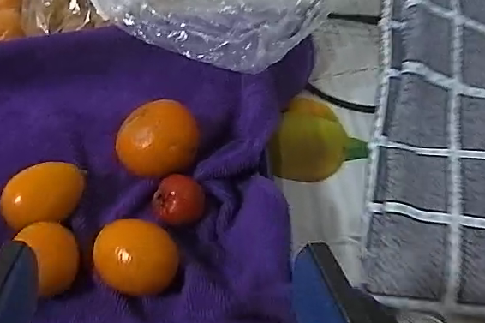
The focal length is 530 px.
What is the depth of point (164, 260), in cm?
20.6
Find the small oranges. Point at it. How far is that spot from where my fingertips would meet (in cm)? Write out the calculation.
Where the fingertips would meet: at (170, 264), depth ≈ 12.9 cm
Small oranges: at (136, 256), depth ≈ 20.6 cm
Forward = object depth − fingertip depth = 20.6 − 12.9 = 7.7 cm
Right of the fingertips ≈ -1.3 cm
Down from the fingertips ≈ 1.8 cm
Total distance = √(forward² + right² + down²) = √(7.7² + (-1.3)² + 1.8²) = 8.0 cm
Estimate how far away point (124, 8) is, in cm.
32.4
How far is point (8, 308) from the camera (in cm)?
8.8
